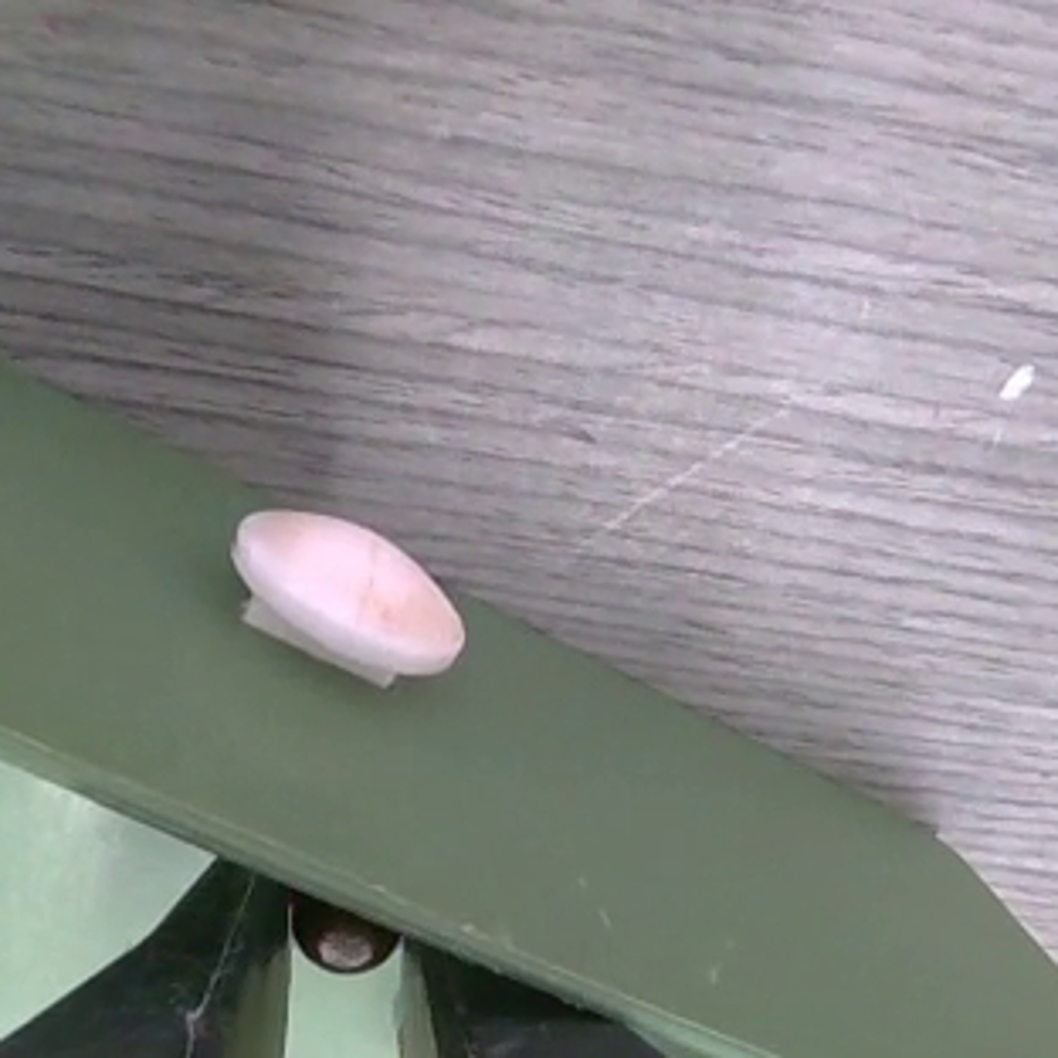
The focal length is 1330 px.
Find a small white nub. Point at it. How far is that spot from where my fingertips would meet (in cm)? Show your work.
Where the fingertips would meet: at (339, 878), depth ≈ 14.9 cm
Small white nub: at (340, 591), depth ≈ 11.0 cm
Forward = object depth - fingertip depth = 11.0 - 14.9 = -3.9 cm
Right of the fingertips ≈ 0.1 cm
Down from the fingertips ≈ -2.8 cm
Total distance = √(forward² + right² + down²) = √((-3.9)² + 0.1² + (-2.8)²) = 4.8 cm
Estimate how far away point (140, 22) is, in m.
0.12
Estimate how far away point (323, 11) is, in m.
0.12
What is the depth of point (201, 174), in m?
0.13
